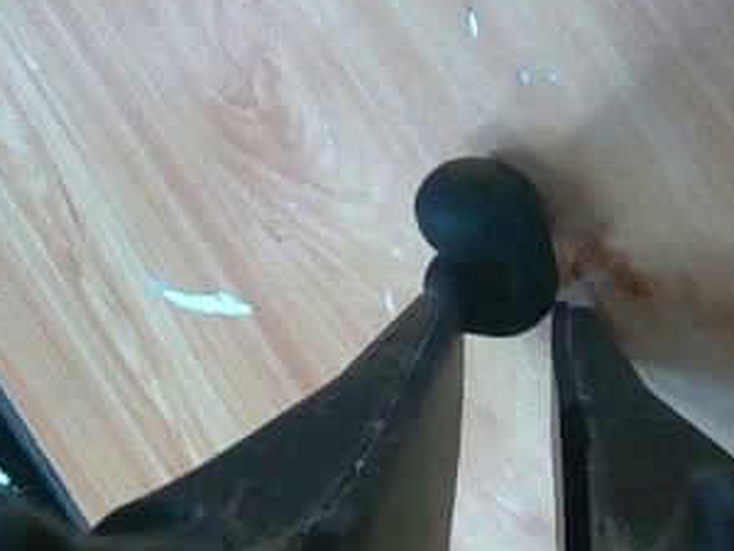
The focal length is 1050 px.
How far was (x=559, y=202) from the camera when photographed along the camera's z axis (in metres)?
0.14

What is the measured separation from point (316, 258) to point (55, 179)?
0.272 feet

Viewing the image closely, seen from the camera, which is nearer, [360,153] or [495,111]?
[495,111]

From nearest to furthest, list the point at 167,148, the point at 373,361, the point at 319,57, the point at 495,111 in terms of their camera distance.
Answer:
the point at 373,361 < the point at 495,111 < the point at 319,57 < the point at 167,148

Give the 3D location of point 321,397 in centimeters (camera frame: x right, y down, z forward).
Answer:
(-0.4, 1.2, 10.9)

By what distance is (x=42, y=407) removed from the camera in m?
0.30

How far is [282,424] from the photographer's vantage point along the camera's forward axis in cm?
10.3

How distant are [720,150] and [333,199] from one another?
0.242 ft

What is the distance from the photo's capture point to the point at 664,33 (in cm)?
12.3

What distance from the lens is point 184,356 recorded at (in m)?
0.23

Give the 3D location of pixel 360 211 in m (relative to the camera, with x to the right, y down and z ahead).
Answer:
(0.000, -0.011, 0.175)

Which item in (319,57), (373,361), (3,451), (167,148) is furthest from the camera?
(3,451)

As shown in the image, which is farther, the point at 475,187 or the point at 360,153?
the point at 360,153

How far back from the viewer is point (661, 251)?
0.446 feet

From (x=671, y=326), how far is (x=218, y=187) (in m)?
0.10

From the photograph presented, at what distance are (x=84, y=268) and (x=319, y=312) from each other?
0.08 meters

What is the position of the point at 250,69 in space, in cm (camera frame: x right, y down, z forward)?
(-1.9, -3.5, 18.1)

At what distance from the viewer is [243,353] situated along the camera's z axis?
0.713 feet

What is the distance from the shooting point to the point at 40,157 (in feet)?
0.80

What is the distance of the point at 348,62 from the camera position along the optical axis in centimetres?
16.4

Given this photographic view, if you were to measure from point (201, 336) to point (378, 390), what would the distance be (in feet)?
0.40

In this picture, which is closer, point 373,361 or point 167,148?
point 373,361

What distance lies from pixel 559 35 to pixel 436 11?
0.068ft
